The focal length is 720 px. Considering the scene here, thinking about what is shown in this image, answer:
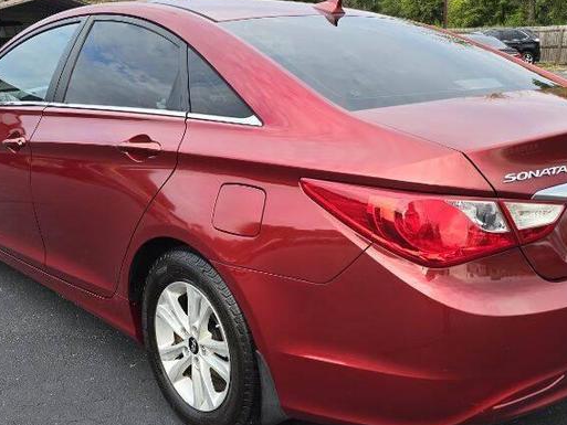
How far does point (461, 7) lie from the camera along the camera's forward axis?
48303 mm

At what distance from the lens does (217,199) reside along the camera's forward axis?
94.6 inches

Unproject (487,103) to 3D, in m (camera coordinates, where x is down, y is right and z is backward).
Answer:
(-0.37, 0.68, -2.42)

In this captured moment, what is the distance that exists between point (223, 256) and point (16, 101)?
193cm

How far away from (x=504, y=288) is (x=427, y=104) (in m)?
0.72

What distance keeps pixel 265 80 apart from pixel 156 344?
1.12 meters

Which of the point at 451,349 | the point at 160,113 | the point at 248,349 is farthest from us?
the point at 160,113

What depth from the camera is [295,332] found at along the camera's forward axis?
218 centimetres

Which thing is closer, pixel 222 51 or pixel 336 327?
pixel 336 327

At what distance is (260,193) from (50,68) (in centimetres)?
177

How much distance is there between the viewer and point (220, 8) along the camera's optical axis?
311 centimetres

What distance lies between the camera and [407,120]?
219 centimetres

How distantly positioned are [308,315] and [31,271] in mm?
2023

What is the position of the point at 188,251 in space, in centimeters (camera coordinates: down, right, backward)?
(14, -33, -256)

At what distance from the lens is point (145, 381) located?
124 inches

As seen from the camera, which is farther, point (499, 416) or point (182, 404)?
point (182, 404)

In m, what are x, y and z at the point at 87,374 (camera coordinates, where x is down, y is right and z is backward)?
(0.73, -0.87, -3.22)

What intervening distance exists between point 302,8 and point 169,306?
1.53 meters

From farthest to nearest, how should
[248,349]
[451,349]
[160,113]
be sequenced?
[160,113], [248,349], [451,349]

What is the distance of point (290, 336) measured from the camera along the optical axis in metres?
2.20

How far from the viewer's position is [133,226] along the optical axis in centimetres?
276

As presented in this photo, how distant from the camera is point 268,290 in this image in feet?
7.29

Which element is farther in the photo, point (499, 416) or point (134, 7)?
point (134, 7)
